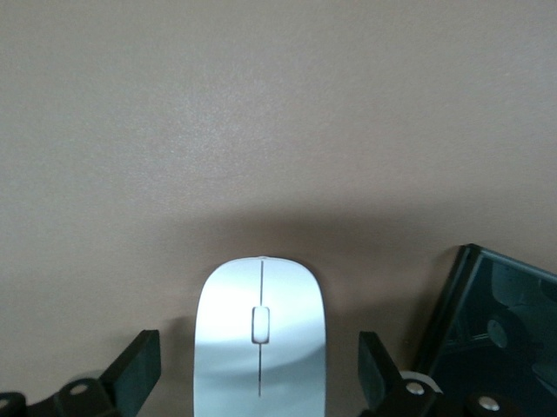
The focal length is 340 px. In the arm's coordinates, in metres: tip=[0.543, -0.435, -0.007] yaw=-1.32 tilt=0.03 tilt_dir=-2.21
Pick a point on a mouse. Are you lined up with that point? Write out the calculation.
Mouse: at (259, 358)
Where the gripper would land: (260, 339)
Gap right in the picture ≈ 0.000 m
Gap up in the picture ≈ 0.001 m
Picture right, in the arm's axes = (cos(yaw), sin(yaw)) = (cos(-1.32), sin(-1.32)) = (0.248, -0.969)
Picture up, in the arm's axes = (-sin(yaw), cos(yaw)) = (0.969, 0.248)
Move = gap right × picture right + gap up × picture up = 0.000 × (0.248, -0.969) + 0.001 × (0.969, 0.248) = (0.001, 0.000) m
Target = tip + move = (0.543, -0.435) + (0.001, 0.000) = (0.544, -0.435) m
Length of the move = √(0.001² + 0.000²) = 0.001 m
Lined up (within 0.02 m)? 0.001 < 0.02, so yes
